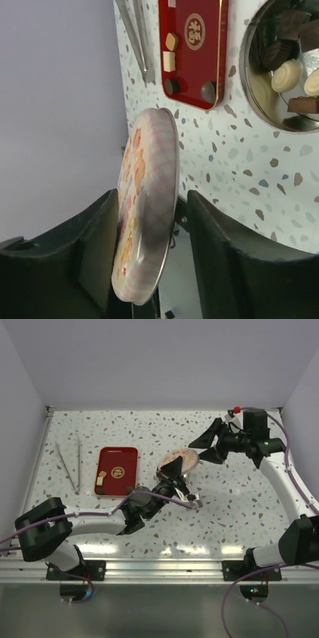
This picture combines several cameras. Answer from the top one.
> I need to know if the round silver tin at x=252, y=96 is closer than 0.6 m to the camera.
yep
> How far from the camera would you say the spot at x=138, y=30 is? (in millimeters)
591 mm.
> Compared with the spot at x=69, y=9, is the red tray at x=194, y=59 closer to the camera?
yep
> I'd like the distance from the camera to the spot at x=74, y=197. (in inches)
It's about 34.8 in away.
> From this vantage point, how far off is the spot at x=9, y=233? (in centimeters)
81.2 cm.
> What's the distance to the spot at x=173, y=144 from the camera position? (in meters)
0.147 m from the camera.
